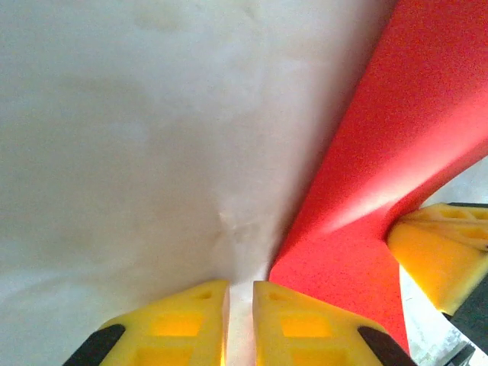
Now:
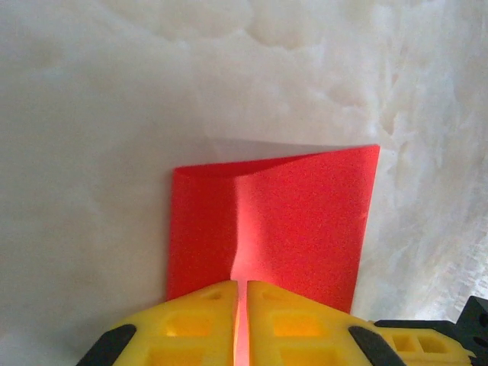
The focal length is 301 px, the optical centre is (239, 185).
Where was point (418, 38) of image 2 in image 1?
out of view
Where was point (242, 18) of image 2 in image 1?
out of view
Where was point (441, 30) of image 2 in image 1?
out of view
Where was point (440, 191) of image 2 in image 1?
out of view
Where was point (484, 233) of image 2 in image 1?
out of view
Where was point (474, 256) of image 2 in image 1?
out of view
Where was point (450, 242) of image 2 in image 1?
out of view
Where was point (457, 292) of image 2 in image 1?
out of view
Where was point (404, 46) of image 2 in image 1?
out of view
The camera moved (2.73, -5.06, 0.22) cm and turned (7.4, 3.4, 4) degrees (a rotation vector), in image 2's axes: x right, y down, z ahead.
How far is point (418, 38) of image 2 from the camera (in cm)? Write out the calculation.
In image 1: out of view, so can't triangulate
Depth ≈ 12.3 cm
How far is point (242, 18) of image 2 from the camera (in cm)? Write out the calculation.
In image 1: out of view, so can't triangulate
Depth ≈ 7.2 cm
